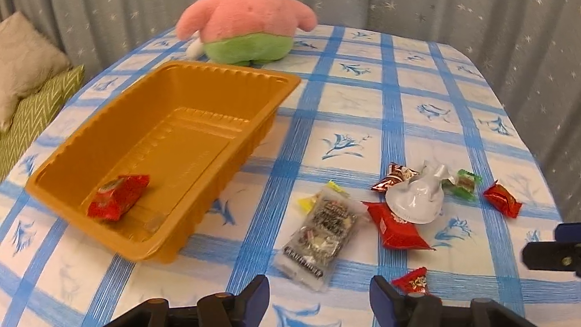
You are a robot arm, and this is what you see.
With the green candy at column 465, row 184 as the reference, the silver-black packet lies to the left in the picture.
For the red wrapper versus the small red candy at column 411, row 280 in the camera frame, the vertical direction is up.
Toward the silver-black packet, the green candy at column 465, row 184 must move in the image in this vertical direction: down.
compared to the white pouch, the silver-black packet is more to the left in this shot.
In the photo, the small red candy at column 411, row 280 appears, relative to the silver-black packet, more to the right.
